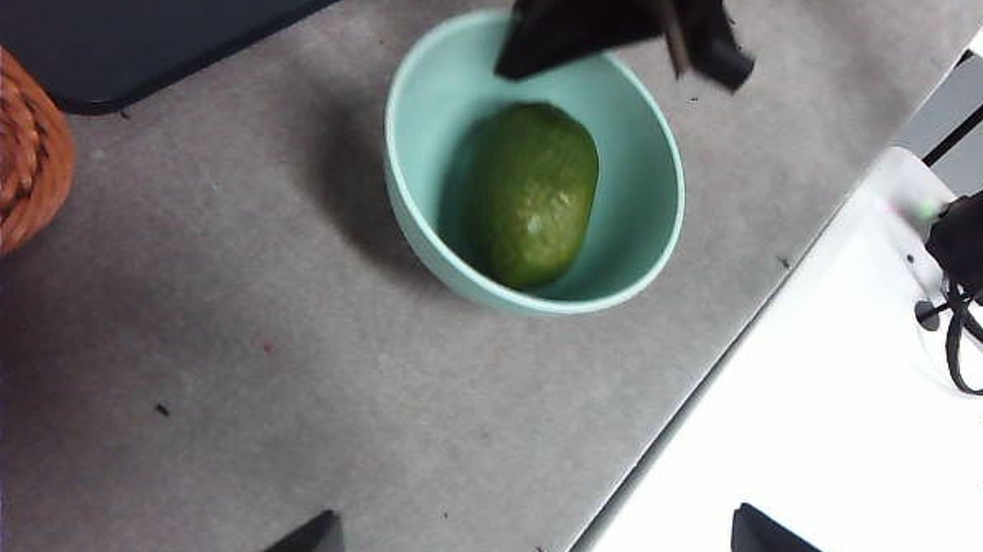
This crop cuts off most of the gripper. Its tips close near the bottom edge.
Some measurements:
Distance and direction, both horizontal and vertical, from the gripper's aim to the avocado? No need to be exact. 0.00m left, 0.02m up
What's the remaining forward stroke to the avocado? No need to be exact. 0.20m
